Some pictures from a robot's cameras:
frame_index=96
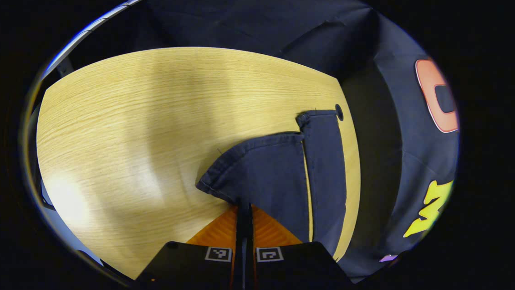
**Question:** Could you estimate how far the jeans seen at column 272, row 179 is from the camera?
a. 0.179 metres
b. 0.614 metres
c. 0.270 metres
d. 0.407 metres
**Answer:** a

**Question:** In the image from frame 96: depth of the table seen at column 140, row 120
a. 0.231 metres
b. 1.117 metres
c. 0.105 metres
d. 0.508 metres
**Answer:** c

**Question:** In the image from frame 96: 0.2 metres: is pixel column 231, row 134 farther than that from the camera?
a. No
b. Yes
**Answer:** a

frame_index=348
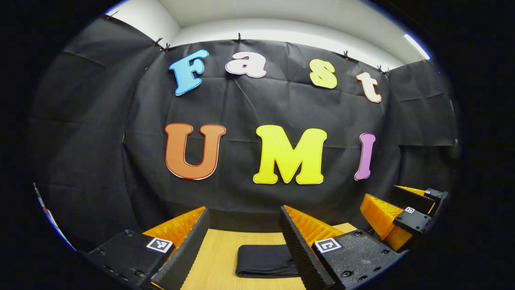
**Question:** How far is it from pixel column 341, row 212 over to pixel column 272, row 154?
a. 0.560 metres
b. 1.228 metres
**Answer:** a

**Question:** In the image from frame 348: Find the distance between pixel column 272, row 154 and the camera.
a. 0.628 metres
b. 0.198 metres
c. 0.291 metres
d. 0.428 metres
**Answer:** a

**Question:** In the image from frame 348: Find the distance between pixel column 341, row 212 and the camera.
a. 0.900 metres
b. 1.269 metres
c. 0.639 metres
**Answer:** c

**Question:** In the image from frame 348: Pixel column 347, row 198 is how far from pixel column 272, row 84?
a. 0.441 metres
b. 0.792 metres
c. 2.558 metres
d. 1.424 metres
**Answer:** b

